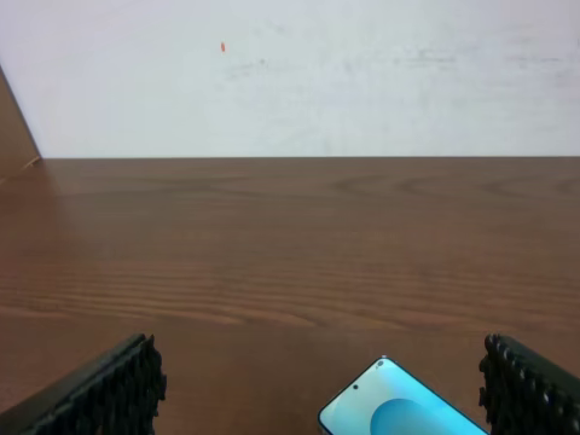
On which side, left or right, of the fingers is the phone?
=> right
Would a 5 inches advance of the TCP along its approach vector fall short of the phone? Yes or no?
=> no
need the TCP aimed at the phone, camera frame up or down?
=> down
